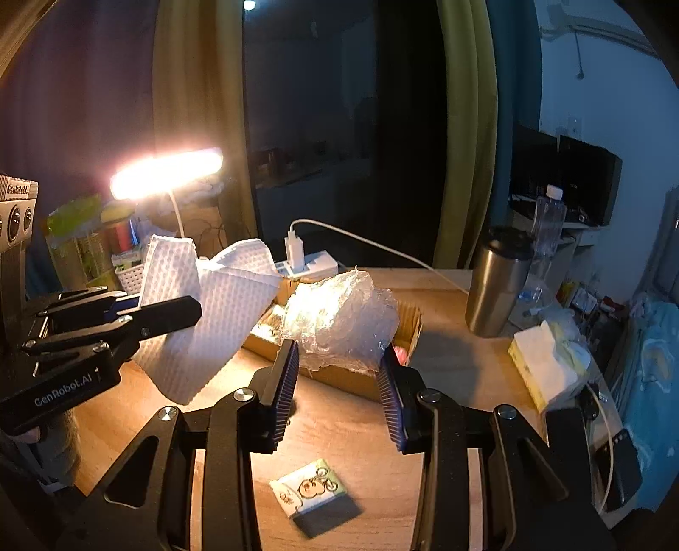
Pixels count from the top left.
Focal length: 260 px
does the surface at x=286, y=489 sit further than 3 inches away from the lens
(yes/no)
Yes.
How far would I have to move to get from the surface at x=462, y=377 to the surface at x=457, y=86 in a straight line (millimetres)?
850 millimetres.
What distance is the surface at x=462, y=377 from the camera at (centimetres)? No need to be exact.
32 centimetres.
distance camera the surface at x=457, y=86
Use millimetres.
616 millimetres.
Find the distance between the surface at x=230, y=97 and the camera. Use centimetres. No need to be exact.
44 centimetres.
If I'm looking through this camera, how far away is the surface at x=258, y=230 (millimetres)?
651 millimetres.
